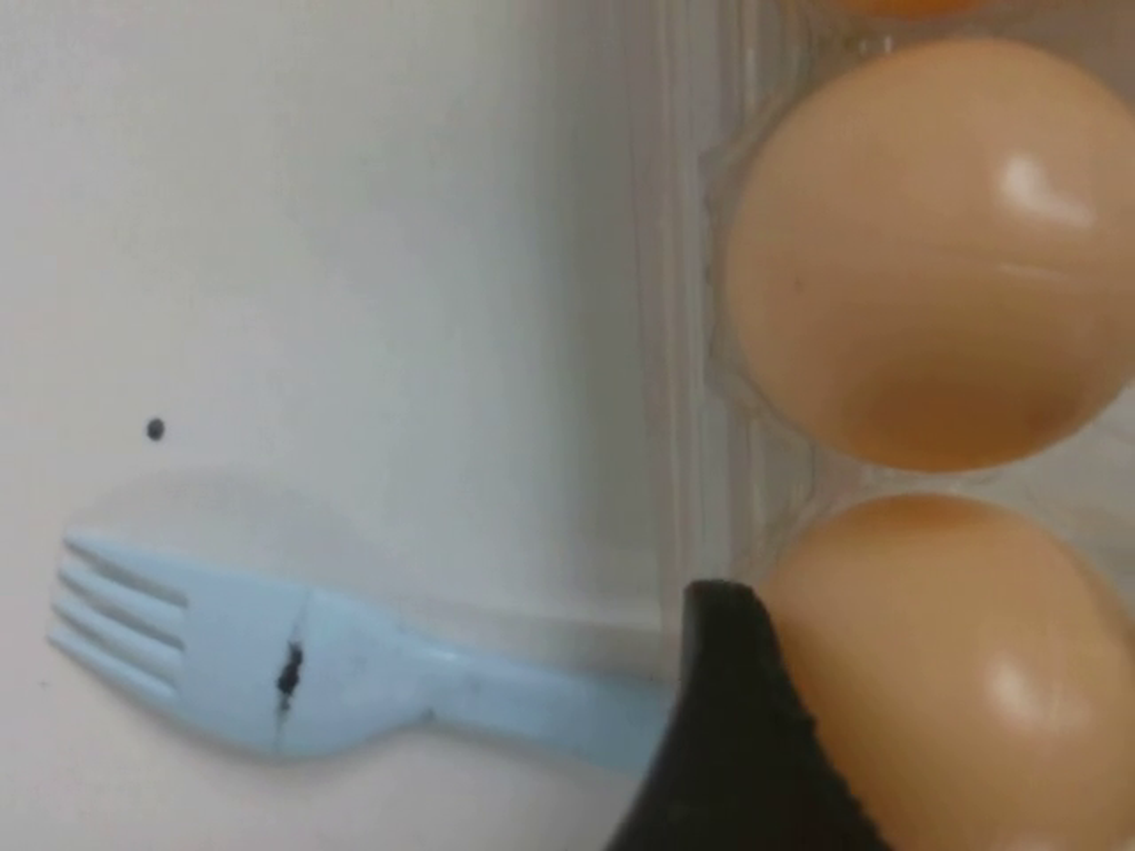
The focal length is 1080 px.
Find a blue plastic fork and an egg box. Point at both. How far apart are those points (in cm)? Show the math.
Blue plastic fork: pixel (273, 665), depth ≈ 14.5 cm
Egg box: pixel (727, 71), depth ≈ 13.6 cm
Difference across the image ≈ 9.7 cm
Depth difference = 14.5 − 13.6 = 0.9 cm
Straight-line distance = √(difference across the image² + depth difference²) = √(9.7² + 0.9²) = 9.7 cm
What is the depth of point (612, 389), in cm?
15.0
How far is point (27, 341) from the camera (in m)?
0.15
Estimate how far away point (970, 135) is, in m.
0.10
